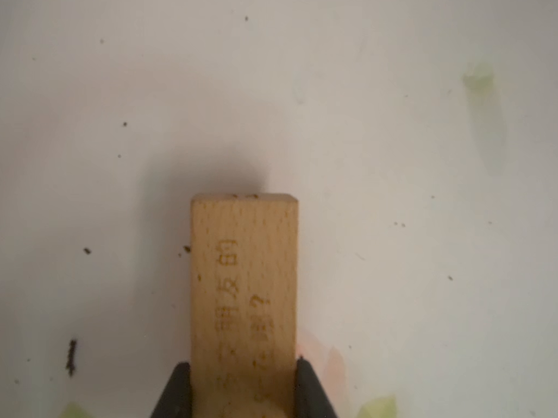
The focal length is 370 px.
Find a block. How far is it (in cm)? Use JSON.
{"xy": [244, 227], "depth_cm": 8.1}
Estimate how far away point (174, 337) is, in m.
0.106
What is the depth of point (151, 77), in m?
0.101
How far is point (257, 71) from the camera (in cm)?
10.3
